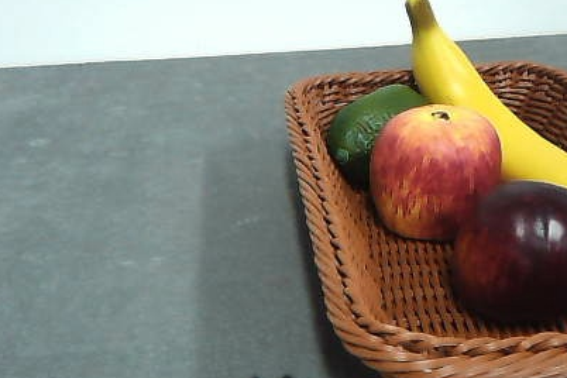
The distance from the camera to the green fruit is 39 cm.
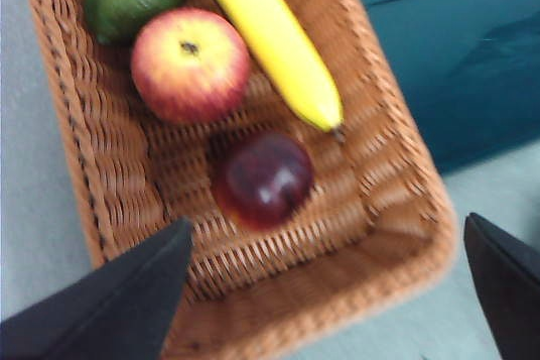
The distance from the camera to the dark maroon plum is 25 cm.
